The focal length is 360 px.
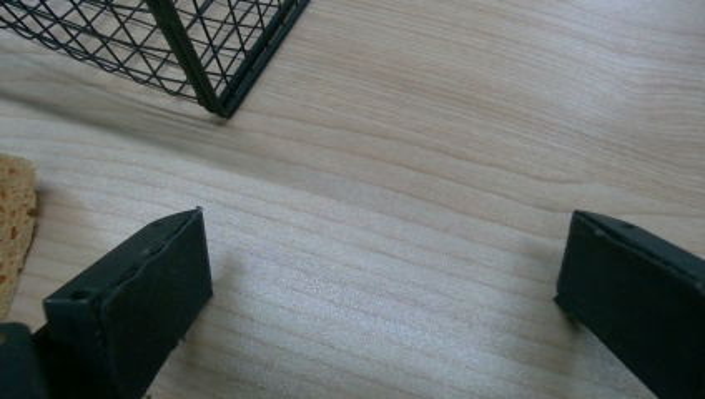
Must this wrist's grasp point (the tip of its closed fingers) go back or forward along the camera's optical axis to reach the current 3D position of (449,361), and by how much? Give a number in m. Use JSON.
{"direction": "back", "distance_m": 0.024}

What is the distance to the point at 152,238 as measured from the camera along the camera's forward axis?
6.7 cm

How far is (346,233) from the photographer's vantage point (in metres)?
0.10

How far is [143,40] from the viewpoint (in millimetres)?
136

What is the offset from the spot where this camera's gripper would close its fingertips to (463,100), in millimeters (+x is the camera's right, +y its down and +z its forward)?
(30, -41, 13)

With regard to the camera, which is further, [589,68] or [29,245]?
[589,68]

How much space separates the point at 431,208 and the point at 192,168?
2.94 inches

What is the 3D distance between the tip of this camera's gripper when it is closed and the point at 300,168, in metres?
0.03

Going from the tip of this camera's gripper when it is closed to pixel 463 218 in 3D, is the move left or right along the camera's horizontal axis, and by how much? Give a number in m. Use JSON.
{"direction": "right", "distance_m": 0.023}

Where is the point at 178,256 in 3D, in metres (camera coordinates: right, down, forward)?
(-0.033, 0.011, 0.070)

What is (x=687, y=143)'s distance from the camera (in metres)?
0.12

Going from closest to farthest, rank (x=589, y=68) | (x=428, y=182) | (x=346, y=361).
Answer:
(x=346, y=361)
(x=428, y=182)
(x=589, y=68)

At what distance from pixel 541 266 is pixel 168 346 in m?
0.09

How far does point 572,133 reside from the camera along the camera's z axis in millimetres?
118

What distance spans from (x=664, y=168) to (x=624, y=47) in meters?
0.05

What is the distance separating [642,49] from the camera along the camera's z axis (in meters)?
0.14

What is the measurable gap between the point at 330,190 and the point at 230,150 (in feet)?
0.12

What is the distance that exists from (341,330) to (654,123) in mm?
123

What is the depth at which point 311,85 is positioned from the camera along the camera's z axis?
12.8cm

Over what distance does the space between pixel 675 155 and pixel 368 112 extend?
0.326ft

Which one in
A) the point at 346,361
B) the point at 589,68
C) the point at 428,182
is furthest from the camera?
the point at 589,68

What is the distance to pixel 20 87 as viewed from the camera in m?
0.13

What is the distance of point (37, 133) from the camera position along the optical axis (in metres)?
0.12

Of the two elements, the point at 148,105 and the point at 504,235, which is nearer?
the point at 504,235

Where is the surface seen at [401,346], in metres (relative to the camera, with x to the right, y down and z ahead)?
(0.012, 0.037, 0.090)

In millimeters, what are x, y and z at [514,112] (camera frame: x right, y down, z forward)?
(55, -30, 122)

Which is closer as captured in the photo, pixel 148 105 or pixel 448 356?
pixel 448 356
